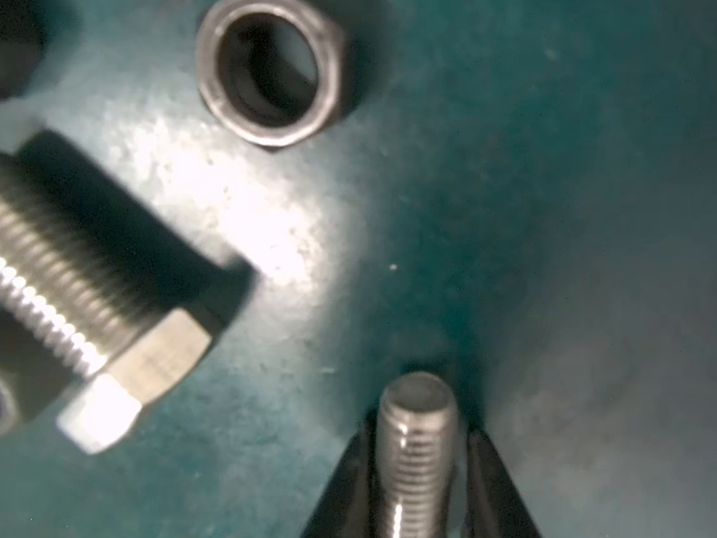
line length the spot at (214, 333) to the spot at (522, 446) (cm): 7
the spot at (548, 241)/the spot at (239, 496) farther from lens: spot at (239, 496)
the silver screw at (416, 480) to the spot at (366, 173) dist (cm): 5
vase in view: N
